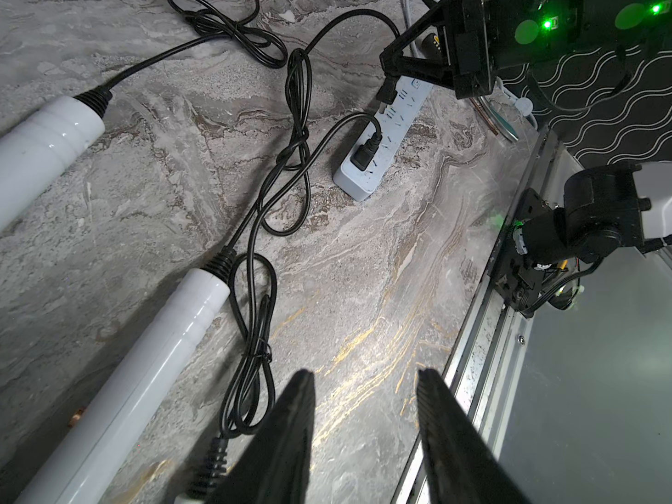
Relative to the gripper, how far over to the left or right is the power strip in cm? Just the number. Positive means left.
+1.4
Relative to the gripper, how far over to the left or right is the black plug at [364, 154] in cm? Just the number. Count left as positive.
+0.5
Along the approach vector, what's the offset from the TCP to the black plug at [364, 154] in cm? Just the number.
25.8
